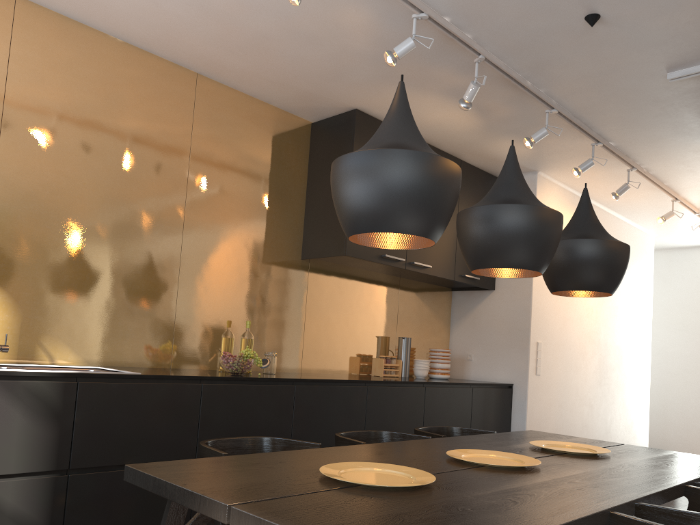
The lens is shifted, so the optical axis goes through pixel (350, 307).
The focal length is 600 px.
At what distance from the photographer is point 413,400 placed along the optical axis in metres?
4.35

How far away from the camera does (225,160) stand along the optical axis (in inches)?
159

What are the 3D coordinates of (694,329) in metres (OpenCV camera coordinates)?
(4.56, 0.28, 8.00)

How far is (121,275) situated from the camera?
3.53 meters

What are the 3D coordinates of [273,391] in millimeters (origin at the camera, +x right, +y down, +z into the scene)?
(-434, 475, 3440)

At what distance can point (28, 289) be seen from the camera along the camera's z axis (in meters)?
3.17

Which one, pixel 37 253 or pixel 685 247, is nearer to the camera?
pixel 37 253

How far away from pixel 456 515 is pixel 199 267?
9.29ft

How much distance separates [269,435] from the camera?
3417 millimetres

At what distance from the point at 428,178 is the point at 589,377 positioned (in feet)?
16.7

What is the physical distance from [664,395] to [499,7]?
6.82m

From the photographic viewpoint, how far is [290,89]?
4.05m

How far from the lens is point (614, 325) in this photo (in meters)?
6.64

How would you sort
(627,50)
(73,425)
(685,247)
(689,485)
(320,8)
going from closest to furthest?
(689,485) → (73,425) → (320,8) → (627,50) → (685,247)

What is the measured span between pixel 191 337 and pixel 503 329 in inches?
114

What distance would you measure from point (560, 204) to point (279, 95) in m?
2.97

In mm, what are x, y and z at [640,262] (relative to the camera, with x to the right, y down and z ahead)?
(3474, -539, 7221)

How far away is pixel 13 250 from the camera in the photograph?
3120 millimetres

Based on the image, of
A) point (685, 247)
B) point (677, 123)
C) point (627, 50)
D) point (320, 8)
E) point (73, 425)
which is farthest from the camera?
point (685, 247)

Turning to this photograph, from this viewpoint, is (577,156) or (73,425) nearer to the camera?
(73,425)

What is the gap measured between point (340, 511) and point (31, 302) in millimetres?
2460

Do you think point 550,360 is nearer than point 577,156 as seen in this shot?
No

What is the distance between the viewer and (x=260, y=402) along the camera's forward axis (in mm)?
3370
